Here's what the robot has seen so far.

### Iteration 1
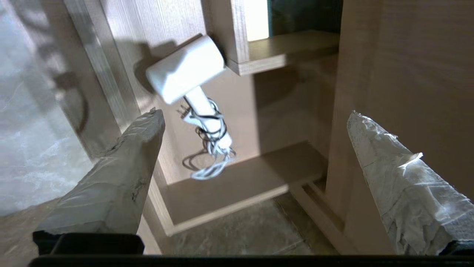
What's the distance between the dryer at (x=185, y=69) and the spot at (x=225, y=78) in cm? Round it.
approximately 10 cm

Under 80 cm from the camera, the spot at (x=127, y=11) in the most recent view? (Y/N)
Y


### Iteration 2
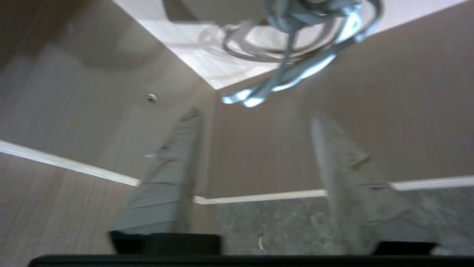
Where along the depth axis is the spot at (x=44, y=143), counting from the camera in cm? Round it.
approximately 13 cm

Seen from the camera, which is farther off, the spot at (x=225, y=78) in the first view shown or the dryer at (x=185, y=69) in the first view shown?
the spot at (x=225, y=78) in the first view shown


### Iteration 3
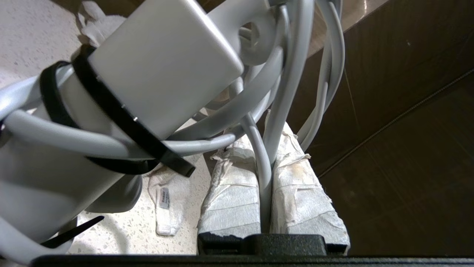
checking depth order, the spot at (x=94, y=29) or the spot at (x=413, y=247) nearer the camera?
the spot at (x=94, y=29)

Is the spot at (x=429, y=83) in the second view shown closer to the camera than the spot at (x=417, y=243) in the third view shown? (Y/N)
Y

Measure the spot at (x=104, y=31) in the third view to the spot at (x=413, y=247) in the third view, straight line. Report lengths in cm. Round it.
approximately 122 cm

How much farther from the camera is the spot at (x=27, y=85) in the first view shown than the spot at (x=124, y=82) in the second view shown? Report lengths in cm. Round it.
40 cm

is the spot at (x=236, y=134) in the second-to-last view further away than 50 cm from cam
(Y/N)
N

